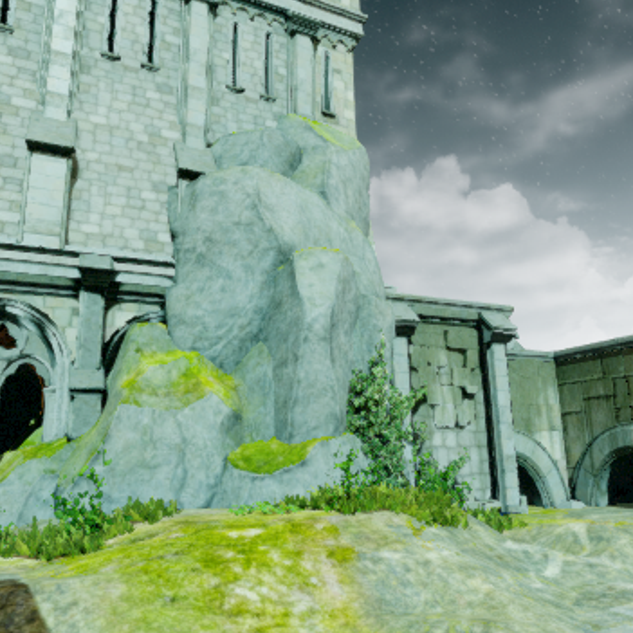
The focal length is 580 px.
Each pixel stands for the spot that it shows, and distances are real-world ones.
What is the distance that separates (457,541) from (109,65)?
13.7 m

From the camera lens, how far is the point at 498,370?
1673 cm

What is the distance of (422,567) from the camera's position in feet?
24.3

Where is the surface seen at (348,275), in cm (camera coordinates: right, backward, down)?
(77, -1297, -94)

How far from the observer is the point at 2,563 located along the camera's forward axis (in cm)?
836

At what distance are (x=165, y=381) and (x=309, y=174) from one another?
6661mm

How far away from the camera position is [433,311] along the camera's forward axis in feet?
53.8

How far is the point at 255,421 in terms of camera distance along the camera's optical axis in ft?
40.0

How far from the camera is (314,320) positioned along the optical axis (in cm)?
1193

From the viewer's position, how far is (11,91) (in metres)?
13.7

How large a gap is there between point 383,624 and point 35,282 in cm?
1008

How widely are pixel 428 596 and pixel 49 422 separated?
8968 mm

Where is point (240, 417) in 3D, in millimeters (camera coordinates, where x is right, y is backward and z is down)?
(-1524, -12113, 2087)

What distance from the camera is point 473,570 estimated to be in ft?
24.6

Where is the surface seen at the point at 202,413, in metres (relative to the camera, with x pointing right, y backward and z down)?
(-2.17, -11.46, 1.89)

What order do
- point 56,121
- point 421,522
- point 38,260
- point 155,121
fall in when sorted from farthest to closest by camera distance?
1. point 155,121
2. point 56,121
3. point 38,260
4. point 421,522

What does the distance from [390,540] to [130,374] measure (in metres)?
6.62

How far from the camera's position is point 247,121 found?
1615cm

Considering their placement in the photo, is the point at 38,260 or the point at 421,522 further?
the point at 38,260

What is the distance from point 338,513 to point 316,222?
740 centimetres

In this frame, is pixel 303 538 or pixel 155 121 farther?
pixel 155 121

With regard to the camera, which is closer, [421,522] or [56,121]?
[421,522]

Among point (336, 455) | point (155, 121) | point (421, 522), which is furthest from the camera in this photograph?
point (155, 121)
